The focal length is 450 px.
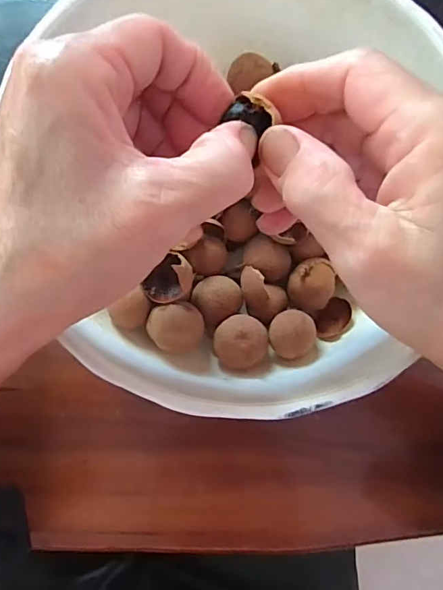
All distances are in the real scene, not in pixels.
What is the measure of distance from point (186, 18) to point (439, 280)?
206 mm

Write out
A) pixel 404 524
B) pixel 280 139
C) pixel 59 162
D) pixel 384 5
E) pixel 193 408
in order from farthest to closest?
pixel 404 524 > pixel 384 5 > pixel 193 408 > pixel 280 139 > pixel 59 162

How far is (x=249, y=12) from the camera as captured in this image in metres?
0.250

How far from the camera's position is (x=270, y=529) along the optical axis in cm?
23.9

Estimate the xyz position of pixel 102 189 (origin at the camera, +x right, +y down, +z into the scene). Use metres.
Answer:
(-0.034, -0.029, 0.128)

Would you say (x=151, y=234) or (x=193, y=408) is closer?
(x=151, y=234)

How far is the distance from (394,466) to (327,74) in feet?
0.690

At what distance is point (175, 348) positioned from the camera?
0.727ft

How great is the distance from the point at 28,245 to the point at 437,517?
0.835 feet

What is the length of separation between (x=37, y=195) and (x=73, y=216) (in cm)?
1.1

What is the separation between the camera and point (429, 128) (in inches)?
5.18

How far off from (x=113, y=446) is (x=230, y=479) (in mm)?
67

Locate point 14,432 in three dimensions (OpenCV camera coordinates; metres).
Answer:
(-0.115, 0.077, 0.249)

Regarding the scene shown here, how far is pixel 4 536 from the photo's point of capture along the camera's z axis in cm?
17.9

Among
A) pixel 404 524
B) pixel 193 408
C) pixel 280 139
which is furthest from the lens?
pixel 404 524

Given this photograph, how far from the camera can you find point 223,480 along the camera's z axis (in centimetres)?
24.4

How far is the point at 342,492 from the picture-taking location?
24.8 centimetres

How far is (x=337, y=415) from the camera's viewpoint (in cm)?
25.5

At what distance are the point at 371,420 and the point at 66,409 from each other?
0.173 meters

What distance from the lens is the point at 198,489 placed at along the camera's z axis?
9.57 inches

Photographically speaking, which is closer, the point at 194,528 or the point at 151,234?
the point at 151,234

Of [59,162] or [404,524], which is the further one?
[404,524]

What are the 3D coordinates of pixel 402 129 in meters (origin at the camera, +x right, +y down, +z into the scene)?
(0.053, -0.048, 0.136)
